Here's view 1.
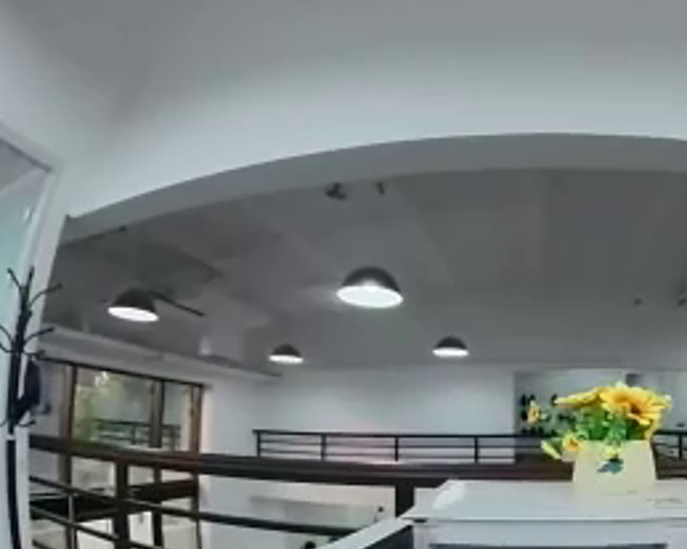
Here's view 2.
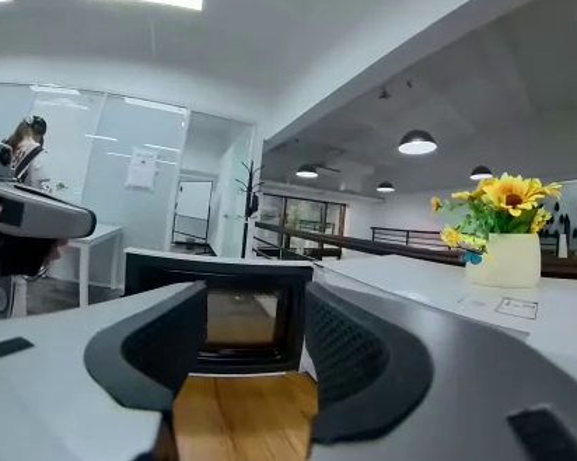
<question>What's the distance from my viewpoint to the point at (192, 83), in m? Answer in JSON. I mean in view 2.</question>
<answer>{"result_m": 2.12}</answer>
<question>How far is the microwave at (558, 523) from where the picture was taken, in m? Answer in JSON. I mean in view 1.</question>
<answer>{"result_m": 0.31}</answer>
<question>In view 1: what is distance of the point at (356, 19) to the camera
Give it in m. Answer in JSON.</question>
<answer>{"result_m": 1.93}</answer>
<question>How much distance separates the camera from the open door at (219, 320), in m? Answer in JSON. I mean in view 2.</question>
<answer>{"result_m": 0.39}</answer>
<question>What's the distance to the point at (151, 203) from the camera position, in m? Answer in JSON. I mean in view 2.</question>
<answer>{"result_m": 2.15}</answer>
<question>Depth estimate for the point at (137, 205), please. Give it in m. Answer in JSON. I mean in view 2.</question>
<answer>{"result_m": 2.07}</answer>
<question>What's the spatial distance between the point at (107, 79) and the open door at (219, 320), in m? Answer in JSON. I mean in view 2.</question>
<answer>{"result_m": 3.12}</answer>
